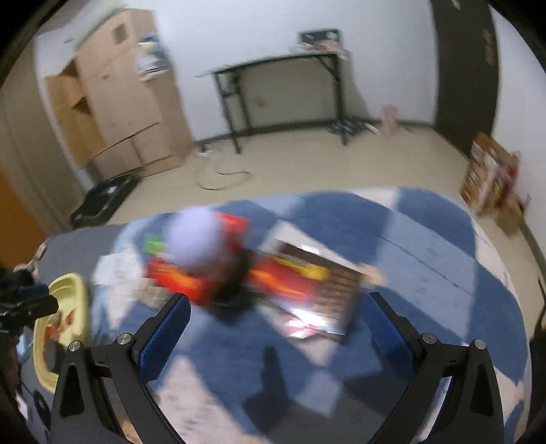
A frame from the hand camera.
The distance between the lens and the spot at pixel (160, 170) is 175 centimeters.
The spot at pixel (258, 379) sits 18 centimeters from the camera.
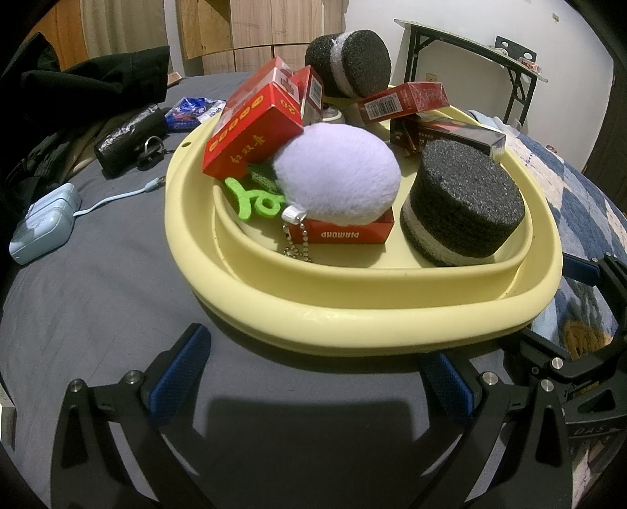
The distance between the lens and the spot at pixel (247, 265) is 10 centimeters.
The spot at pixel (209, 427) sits 8 centimeters from the camera.
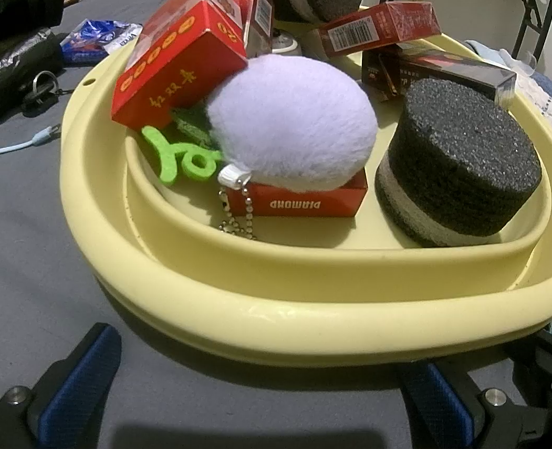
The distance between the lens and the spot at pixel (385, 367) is 11 centimeters.
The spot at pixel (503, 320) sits 7 centimeters from the camera.
